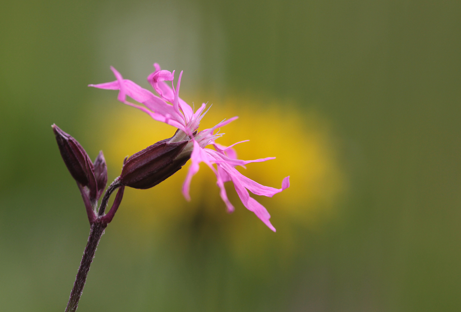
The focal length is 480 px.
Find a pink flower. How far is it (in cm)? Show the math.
Pixel: (196, 139)
Opposite edges: (110, 67), (273, 227)
Size in pixels = sqrt((273 - 110)^2 + (227 - 67)^2) = 228 px
Physical size: about 2.8 cm
Depth = focal length * physical size / size in pixels = 480 * 2.8 / 228 = 5.9 cm
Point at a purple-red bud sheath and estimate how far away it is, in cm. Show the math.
Pixel: (76, 161)
Opposite edges: (53, 124), (96, 196)
Size in pixels = sqrt((96 - 53)^2 + (196 - 124)^2) = 84 px
Physical size: about 1.0 cm
Depth = focal length * physical size / size in pixels = 480 * 1.0 / 84 = 5.7 cm
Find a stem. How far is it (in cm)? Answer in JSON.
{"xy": [108, 195], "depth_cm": 5.6}
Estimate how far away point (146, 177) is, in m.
0.056
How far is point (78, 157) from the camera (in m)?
0.058
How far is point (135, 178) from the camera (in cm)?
5.6
